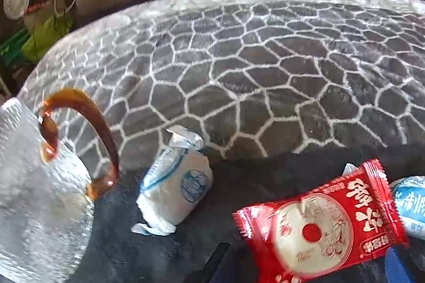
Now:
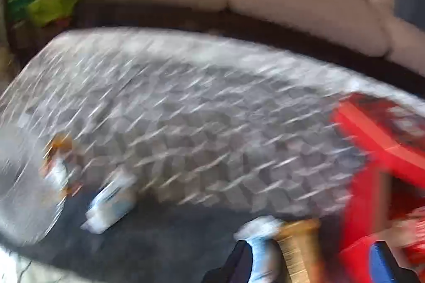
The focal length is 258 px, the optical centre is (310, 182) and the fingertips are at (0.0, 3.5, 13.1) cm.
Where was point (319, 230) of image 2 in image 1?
out of view
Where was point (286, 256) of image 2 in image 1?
out of view
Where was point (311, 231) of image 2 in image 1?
out of view
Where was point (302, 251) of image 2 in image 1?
out of view
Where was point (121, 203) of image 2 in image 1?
[192, 176]
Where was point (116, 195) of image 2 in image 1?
[181, 165]
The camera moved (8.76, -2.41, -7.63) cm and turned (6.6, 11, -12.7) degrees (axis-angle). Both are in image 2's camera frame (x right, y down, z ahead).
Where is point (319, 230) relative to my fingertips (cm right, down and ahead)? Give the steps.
Same point in image 1: out of view, so can't triangulate
Depth: about 27.7 cm
Right of the camera = (x - centre x) * depth / focal length = (319 - 310) * 27.7 / 258 = 1.0 cm
Down from the camera = (y - centre y) * depth / focal length = (230 - 182) * 27.7 / 258 = 5.2 cm
Offset = (right, down, depth) - fingertips = (1.0, 5.2, 27.7) - (0.0, 3.5, 13.1) = (1.0, 1.7, 14.6) cm
Between the fingers? no
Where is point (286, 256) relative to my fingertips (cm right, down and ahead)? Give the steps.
Same point in image 1: out of view, so can't triangulate
Depth: about 23.1 cm
Right of the camera: about -2.2 cm
Down from the camera: about 6.9 cm
Offset = (right, down, depth) - fingertips = (-2.2, 6.9, 23.1) - (0.0, 3.5, 13.1) = (-2.2, 3.4, 10.0) cm
Between the fingers? no
